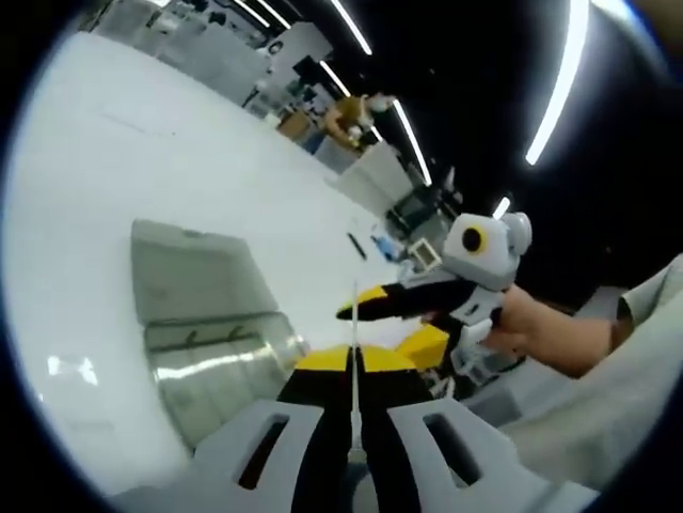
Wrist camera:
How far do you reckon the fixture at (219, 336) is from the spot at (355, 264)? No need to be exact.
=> Around 51 centimeters, point to point.
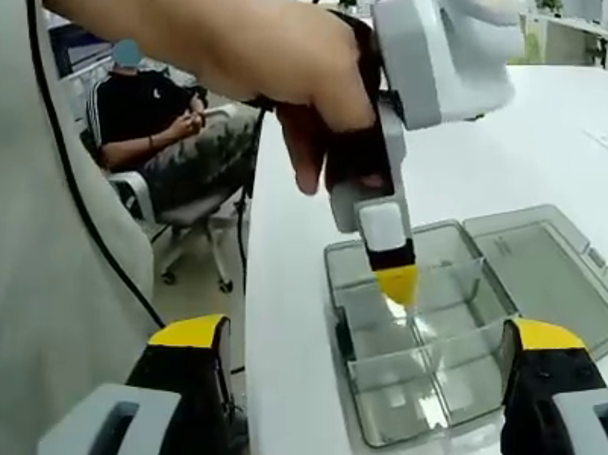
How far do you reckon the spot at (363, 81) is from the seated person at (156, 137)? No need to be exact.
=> Around 107 centimeters, point to point.
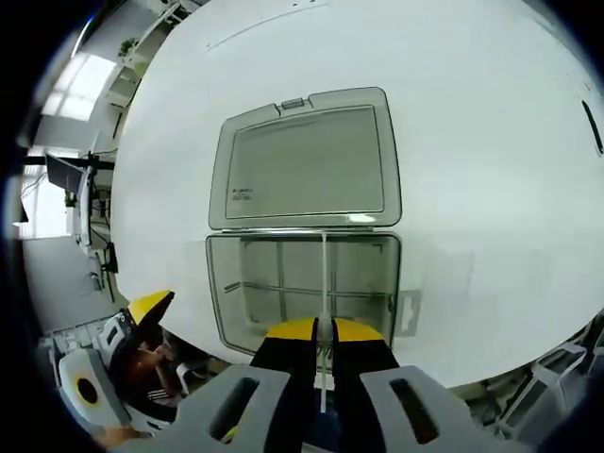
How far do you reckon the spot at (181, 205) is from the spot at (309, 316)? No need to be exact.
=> Around 23 centimeters, point to point.
